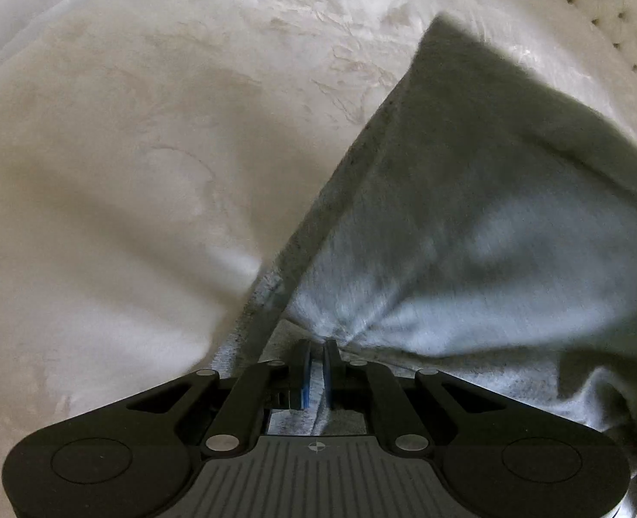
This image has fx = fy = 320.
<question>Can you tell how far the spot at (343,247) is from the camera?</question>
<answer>It's about 0.155 metres away.</answer>
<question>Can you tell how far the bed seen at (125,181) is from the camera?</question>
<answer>It's about 0.150 metres away.</answer>
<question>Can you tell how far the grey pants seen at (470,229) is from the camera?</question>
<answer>It's about 0.169 metres away.</answer>
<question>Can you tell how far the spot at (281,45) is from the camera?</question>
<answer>It's about 0.222 metres away.</answer>
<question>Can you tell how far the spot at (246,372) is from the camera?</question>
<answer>It's about 0.090 metres away.</answer>
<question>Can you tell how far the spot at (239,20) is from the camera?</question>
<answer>It's about 0.224 metres away.</answer>
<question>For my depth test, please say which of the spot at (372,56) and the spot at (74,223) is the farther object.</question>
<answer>The spot at (372,56) is further away.</answer>
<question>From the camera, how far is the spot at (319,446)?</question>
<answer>It's 0.060 metres away.</answer>
